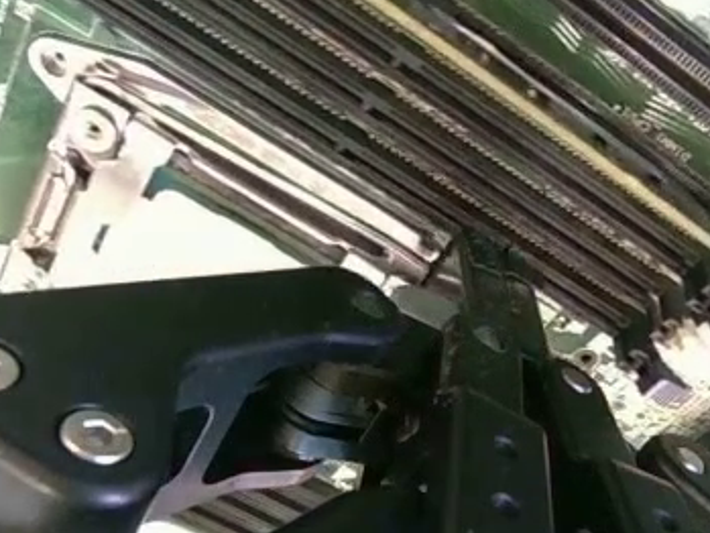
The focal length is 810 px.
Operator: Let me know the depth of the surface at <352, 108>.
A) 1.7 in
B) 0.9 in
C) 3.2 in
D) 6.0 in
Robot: D)
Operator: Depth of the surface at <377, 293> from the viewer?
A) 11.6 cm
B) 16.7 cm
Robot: A)
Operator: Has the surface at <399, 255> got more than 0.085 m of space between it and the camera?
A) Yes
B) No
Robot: A)
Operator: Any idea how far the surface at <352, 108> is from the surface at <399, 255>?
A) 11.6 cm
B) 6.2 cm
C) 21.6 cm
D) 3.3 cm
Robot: D)
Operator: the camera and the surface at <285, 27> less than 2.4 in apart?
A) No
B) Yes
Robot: A)
